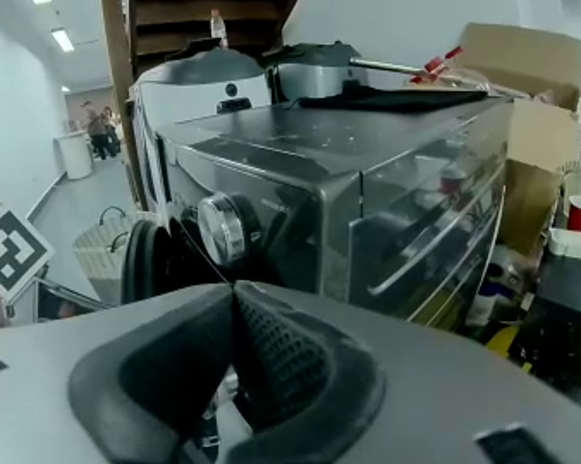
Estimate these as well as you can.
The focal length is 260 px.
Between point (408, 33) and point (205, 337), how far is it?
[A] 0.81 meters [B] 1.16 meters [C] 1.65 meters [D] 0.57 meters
C
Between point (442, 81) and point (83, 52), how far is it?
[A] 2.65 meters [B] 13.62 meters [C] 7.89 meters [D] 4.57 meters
D
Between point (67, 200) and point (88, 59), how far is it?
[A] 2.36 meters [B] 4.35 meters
A
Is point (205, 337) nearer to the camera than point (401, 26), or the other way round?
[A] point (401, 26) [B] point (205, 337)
B
